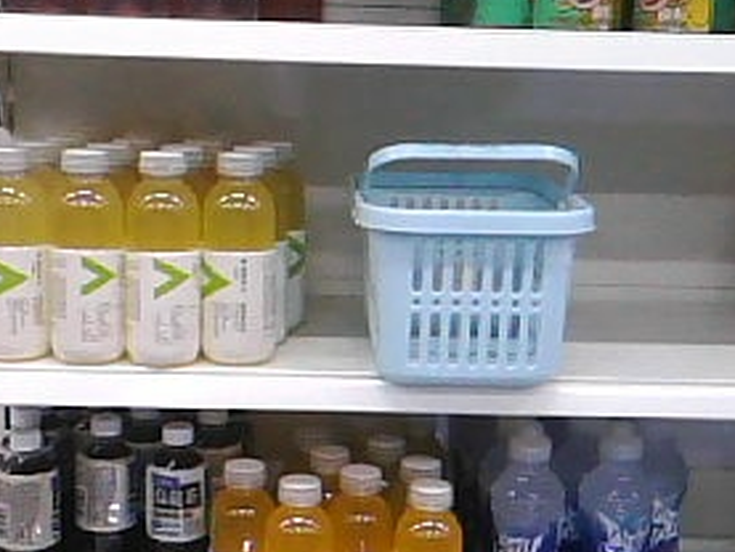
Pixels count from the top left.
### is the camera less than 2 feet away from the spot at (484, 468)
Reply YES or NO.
NO

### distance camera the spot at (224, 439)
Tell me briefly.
Roughly 4.2 feet from the viewpoint.

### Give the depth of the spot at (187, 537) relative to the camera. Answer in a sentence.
The camera is 4.1 feet from the spot at (187, 537).

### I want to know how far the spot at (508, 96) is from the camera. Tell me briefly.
Somewhere near 4.7 feet.

